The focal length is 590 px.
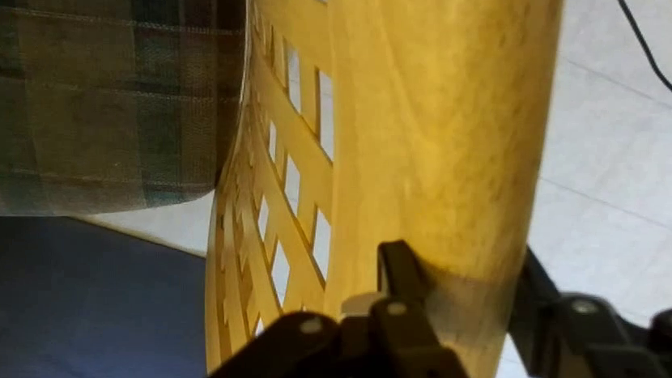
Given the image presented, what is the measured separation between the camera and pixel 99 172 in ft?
2.253

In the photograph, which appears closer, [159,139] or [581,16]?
[159,139]

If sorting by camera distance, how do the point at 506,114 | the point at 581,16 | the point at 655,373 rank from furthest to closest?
1. the point at 581,16
2. the point at 506,114
3. the point at 655,373

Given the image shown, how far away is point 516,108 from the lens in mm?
138

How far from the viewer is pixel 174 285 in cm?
134.0

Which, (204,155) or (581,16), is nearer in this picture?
(204,155)

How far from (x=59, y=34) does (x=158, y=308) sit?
877mm

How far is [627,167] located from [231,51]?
39.38 inches

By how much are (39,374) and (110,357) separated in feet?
0.571

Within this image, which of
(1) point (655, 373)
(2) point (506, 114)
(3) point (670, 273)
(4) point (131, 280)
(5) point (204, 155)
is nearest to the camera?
(1) point (655, 373)

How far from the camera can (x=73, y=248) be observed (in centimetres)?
127.7

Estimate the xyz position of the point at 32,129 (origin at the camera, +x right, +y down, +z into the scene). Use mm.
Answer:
(-326, -64, 651)

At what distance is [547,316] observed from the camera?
0.423 feet

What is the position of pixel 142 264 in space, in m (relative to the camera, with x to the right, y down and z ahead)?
(-0.423, 0.166, 1.309)

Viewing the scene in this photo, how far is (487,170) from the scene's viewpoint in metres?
0.142

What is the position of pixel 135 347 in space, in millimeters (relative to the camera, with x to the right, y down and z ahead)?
(-475, 377, 1410)

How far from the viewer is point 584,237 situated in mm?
1389

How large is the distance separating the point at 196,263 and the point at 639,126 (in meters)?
0.999

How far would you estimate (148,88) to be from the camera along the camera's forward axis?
656 millimetres

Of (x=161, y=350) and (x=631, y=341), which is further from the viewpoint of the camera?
(x=161, y=350)

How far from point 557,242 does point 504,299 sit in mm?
1340

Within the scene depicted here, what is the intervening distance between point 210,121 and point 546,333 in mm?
594

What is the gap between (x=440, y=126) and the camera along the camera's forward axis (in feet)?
0.472
